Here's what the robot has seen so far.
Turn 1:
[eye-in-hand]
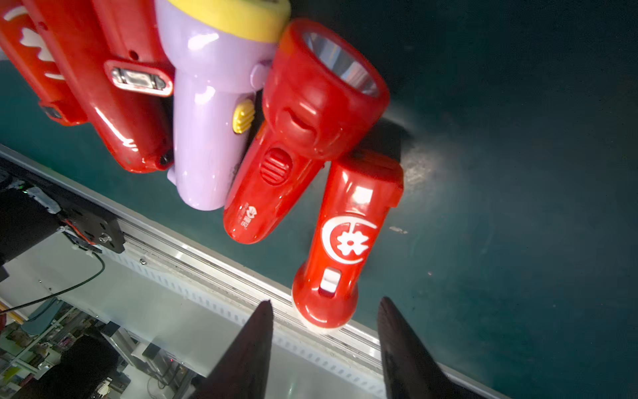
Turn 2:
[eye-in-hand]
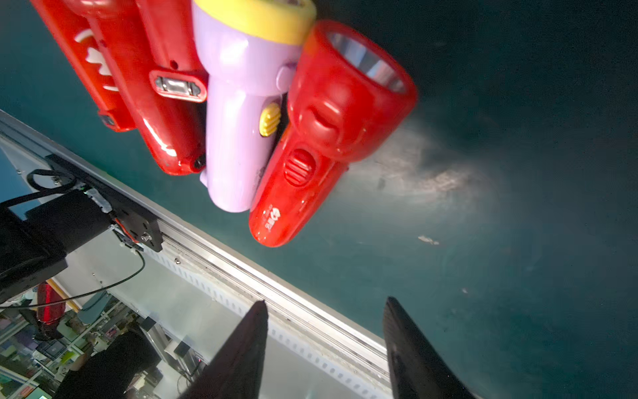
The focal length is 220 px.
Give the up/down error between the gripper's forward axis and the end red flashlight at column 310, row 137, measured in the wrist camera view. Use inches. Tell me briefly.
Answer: Nudge it 2.7 in up.
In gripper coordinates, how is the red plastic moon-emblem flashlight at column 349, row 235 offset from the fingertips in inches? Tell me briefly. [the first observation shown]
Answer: Move 0.4 in to the right, 0.7 in up and 1.3 in forward.
